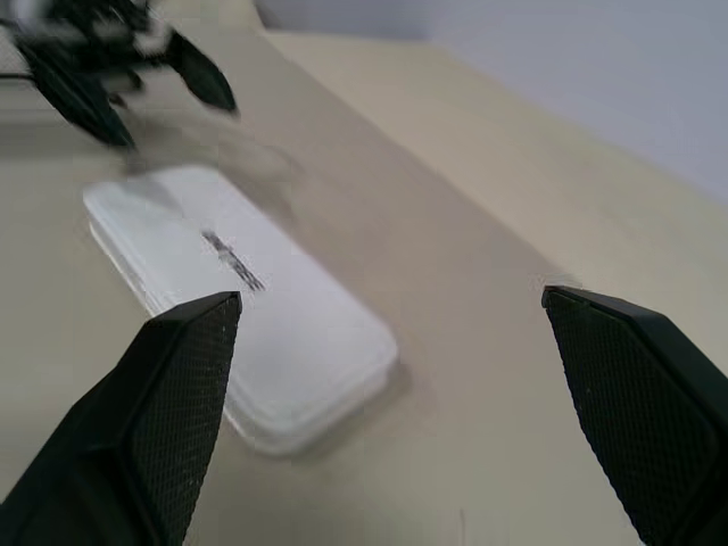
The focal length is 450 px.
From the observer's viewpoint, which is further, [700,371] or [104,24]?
[104,24]

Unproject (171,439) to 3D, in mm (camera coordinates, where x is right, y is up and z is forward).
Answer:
(-28, -25, 66)

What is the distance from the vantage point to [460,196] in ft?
1.602

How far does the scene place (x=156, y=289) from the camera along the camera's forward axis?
0.829 ft

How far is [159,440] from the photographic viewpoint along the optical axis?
0.063 meters

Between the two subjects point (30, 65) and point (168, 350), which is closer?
point (168, 350)

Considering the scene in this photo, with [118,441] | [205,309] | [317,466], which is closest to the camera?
[118,441]

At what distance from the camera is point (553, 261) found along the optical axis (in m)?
0.440

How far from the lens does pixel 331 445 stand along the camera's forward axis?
0.227 metres

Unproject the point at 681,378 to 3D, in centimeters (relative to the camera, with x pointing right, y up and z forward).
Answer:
(4.5, -1.5, 6.2)

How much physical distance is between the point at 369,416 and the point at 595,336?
7.18 inches

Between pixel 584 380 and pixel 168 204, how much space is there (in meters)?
0.285

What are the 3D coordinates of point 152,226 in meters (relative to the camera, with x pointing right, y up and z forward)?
(-0.130, 0.029, 0.284)

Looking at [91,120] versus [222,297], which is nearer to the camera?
[222,297]

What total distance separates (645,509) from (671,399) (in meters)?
0.019

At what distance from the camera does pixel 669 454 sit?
6.3 cm

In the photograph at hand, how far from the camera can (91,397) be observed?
62mm

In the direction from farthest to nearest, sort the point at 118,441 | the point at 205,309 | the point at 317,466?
1. the point at 317,466
2. the point at 205,309
3. the point at 118,441

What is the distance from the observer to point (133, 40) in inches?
11.43

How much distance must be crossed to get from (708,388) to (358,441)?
0.193m

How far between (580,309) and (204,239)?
24.8cm

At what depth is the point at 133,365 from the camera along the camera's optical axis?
0.066m

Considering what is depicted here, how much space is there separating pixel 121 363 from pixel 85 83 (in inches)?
10.16
